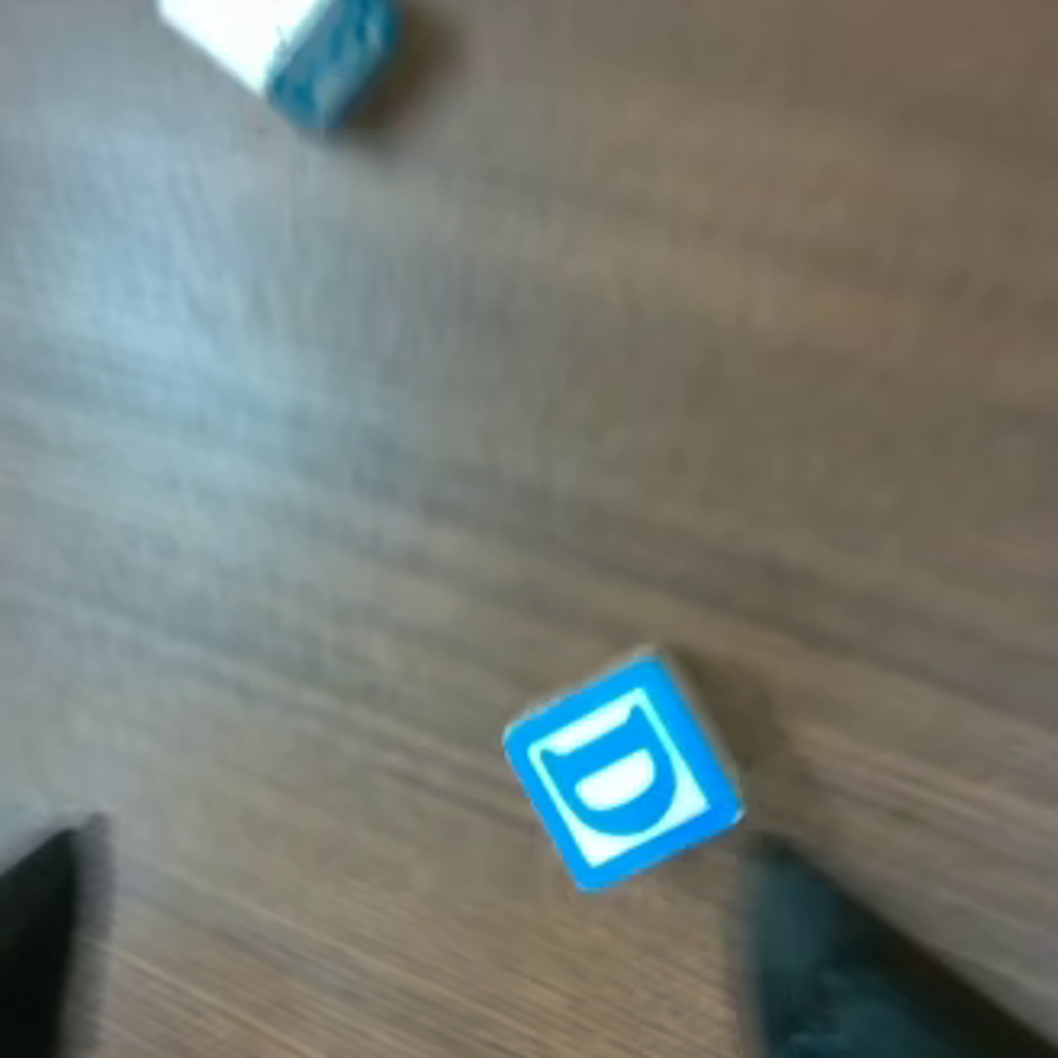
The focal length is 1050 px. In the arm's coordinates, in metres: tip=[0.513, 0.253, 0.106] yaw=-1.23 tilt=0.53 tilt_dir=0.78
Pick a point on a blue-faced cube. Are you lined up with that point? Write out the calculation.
Blue-faced cube: pixel (615, 757)
Spot straight below the gripper: (546, 722)
Offset right in the picture ≈ 0.012 m
Offset up in the picture ≈ -0.005 m
Picture right, in the arm's axes = (cos(yaw), sin(yaw)) = (cos(-1.23), sin(-1.23)) = (0.334, -0.942)
Picture up, in the arm's axes = (-sin(yaw), cos(yaw)) = (0.942, 0.334)
Move = offset right × picture right + offset up × picture up = 0.012 × (0.334, -0.942) + (-0.005) × (0.942, 0.334) = (-0.001, -0.013) m
New position = tip + move = (0.513, 0.253) + (-0.001, -0.013) = (0.512, 0.240) m
Distance to move = √((-0.001)² + (-0.013)²) = 0.013 m
Lined up (within 0.02 m)? 0.013 < 0.02, so yes
